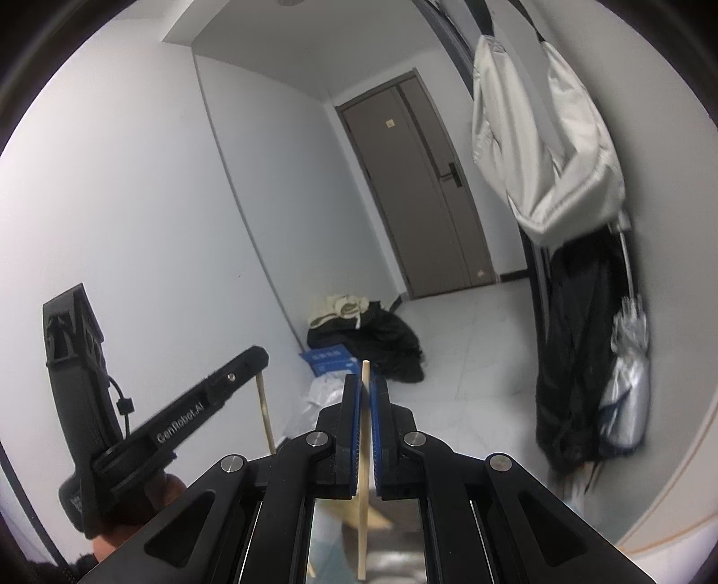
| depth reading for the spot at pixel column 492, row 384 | 45.3 inches |
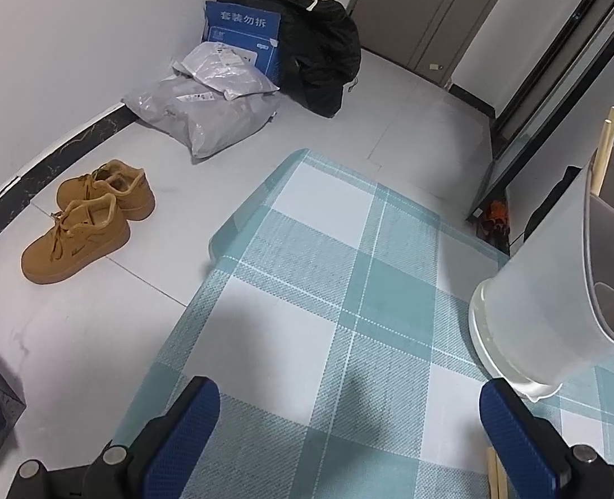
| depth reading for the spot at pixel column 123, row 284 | 24.8 inches |
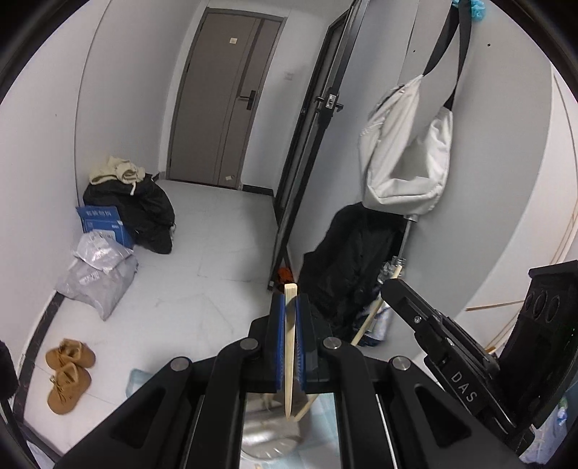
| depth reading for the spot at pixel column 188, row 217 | 63.7 inches |
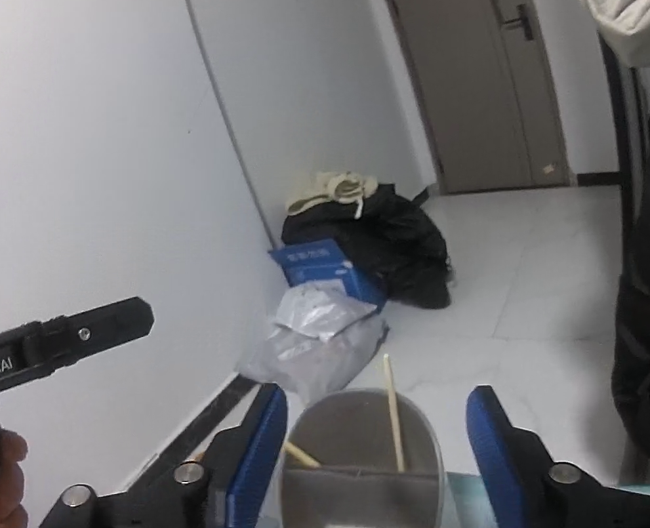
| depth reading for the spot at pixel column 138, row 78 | 40.6 inches |
